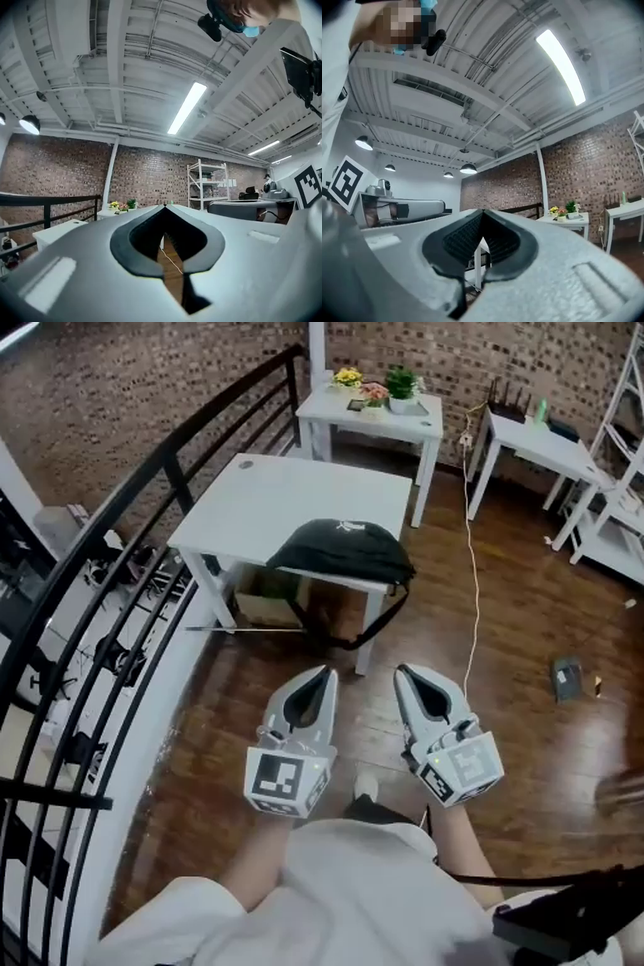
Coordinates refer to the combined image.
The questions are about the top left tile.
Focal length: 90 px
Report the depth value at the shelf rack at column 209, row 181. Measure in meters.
The shelf rack at column 209, row 181 is at a depth of 2.132 meters.

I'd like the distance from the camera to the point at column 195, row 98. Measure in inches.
From the viewpoint of this photo, the point at column 195, row 98 is 43.2 inches away.

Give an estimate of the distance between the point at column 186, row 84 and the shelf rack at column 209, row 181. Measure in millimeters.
The distance of the point at column 186, row 84 from the shelf rack at column 209, row 181 is about 2180 millimeters.

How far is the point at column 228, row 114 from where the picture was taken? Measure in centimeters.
Looking through the camera, the point at column 228, row 114 is about 191.0 centimeters away.

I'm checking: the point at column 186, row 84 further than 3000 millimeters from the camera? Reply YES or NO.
NO

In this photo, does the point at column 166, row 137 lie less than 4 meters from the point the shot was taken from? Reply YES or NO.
YES

